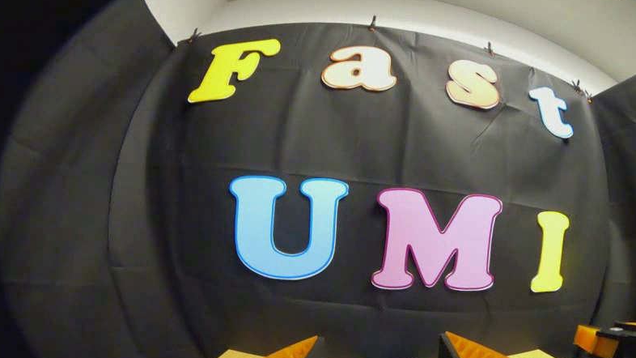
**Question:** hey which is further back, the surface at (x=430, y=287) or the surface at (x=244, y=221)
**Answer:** The surface at (x=244, y=221), it's more distant.

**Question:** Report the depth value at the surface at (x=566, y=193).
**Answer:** The camera is 55.7 centimeters from the surface at (x=566, y=193).

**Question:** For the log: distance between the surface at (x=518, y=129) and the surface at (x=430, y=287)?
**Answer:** My estimate is 63.4 centimeters.

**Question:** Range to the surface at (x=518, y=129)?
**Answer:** Its depth is about 63.4 centimeters.

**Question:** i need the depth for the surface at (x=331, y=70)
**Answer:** It's roughly 76.5 centimeters from the lens.

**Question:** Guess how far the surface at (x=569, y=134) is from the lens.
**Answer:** 61.5 centimeters from the camera.

